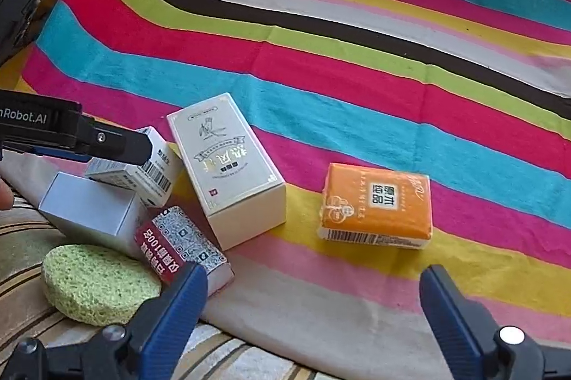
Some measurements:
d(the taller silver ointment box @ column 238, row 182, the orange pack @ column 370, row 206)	8.6cm
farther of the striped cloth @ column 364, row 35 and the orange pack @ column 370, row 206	the striped cloth
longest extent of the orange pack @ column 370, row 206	7.4cm
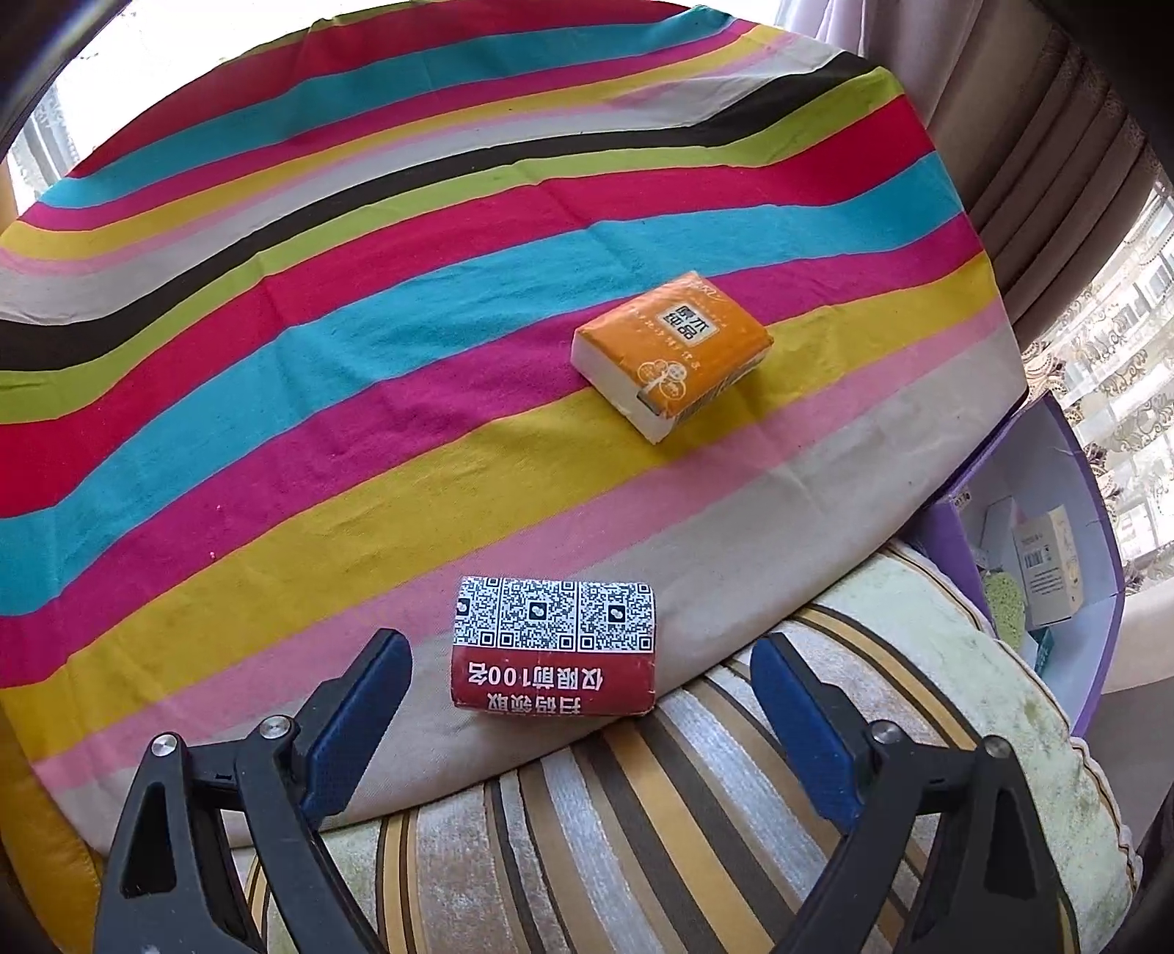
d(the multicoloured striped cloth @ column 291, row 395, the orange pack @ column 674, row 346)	17.1cm
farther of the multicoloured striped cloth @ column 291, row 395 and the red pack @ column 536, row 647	the multicoloured striped cloth
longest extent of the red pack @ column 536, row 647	5.5cm
